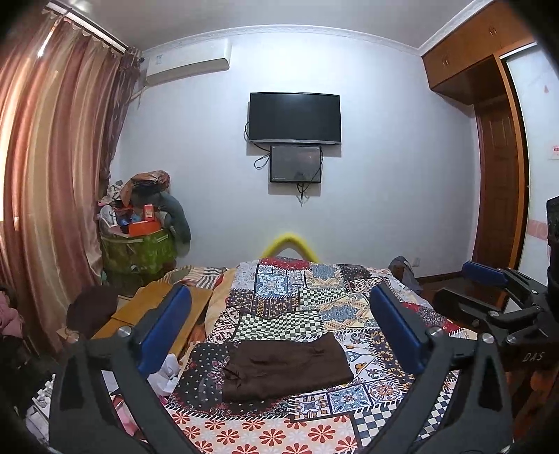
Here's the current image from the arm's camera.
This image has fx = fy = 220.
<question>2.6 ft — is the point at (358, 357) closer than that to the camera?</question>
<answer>Yes.</answer>
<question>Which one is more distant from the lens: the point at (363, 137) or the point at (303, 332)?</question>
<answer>point at (363, 137)</answer>
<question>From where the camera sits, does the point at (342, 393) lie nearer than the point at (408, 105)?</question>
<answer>Yes.</answer>
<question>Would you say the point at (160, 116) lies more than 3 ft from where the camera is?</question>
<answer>Yes.</answer>
